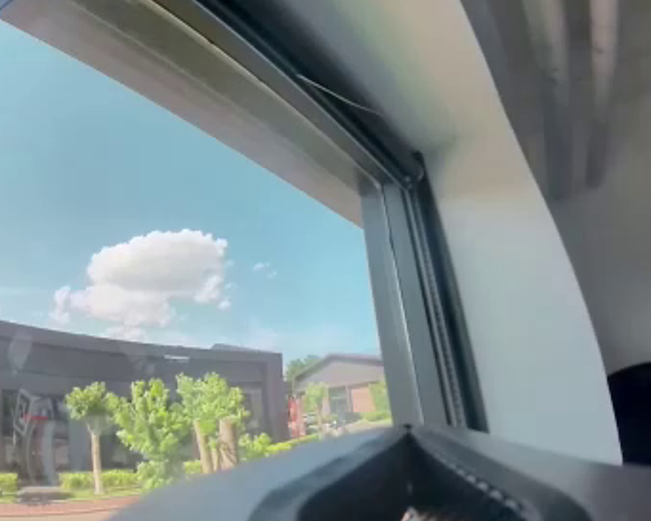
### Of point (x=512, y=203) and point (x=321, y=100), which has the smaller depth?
point (x=321, y=100)

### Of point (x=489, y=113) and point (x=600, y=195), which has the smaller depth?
point (x=489, y=113)

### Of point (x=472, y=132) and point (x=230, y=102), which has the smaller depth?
point (x=230, y=102)

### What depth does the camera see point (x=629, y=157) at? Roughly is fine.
1001 millimeters

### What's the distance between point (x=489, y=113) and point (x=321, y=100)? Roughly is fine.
444 millimeters

